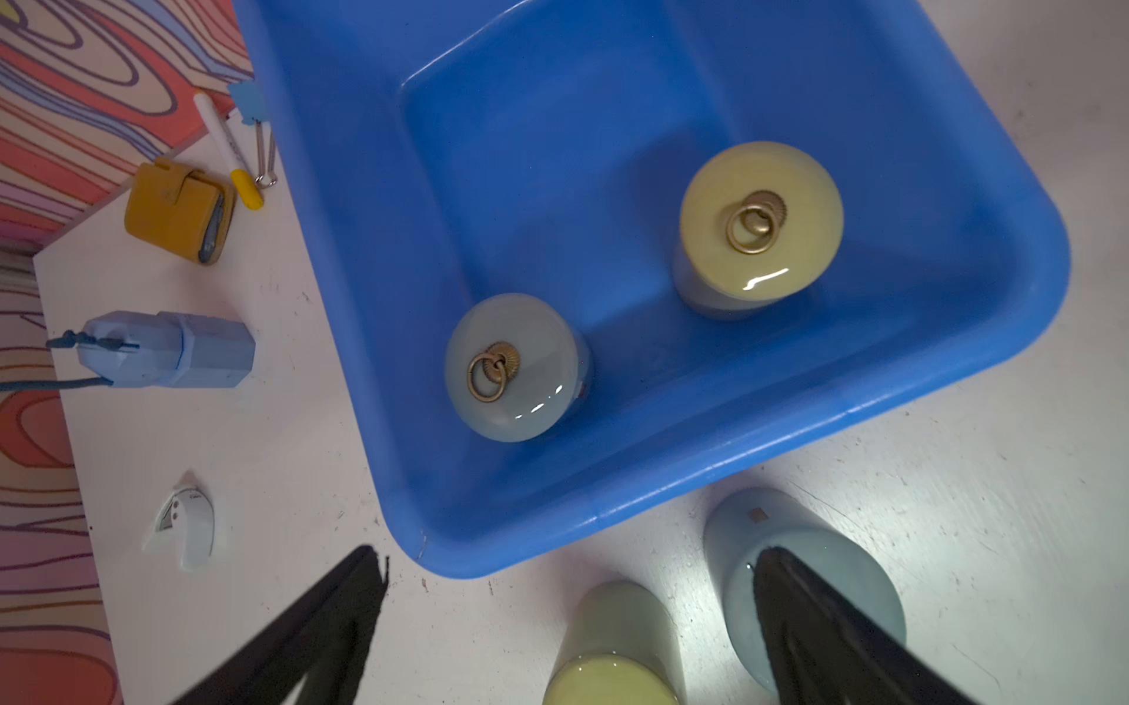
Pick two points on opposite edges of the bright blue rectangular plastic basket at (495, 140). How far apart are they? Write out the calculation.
True size ≈ 31.1 cm
Edges: (323, 298), (984, 105)
Size in pixels = √((984 − 323)² + (298 − 105)²) = 689 px
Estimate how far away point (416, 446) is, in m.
0.211
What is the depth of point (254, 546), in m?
0.354
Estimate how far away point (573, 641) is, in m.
0.236
